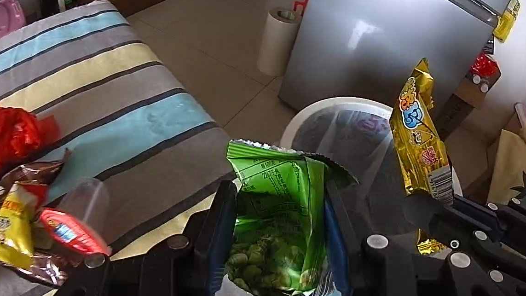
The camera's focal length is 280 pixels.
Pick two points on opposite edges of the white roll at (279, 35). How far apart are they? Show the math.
Physical size ~ 27.3 cm
Endpoints: (269, 75), (286, 9)
Size in pixels = sqrt((286 - 269)**2 + (75 - 9)**2) = 68 px
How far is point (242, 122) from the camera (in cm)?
94.0
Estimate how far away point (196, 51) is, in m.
1.152
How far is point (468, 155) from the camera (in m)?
1.091
